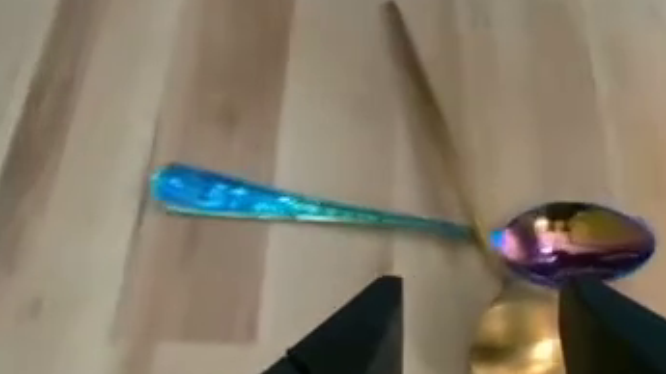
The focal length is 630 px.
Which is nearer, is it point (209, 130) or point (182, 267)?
point (182, 267)

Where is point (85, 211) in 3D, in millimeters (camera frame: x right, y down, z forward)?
(-80, 8, 220)

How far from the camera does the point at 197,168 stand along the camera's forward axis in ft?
0.76

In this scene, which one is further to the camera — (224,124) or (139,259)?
(224,124)

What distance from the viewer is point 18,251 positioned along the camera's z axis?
0.21m

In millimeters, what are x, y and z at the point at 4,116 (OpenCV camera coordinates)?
(-111, -24, 233)

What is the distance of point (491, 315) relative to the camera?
0.21 meters

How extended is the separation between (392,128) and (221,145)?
0.07m

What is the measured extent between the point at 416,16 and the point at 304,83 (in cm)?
6.3

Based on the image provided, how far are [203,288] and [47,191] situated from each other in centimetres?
6.2

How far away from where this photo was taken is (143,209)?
0.22 meters

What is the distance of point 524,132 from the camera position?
253 mm

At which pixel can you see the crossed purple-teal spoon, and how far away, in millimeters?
(412, 222), 228 millimeters

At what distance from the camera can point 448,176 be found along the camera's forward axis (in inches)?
9.44

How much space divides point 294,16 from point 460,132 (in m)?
0.09

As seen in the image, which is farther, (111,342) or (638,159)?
(638,159)

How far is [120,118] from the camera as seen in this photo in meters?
0.24

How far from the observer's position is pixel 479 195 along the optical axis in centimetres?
23.7
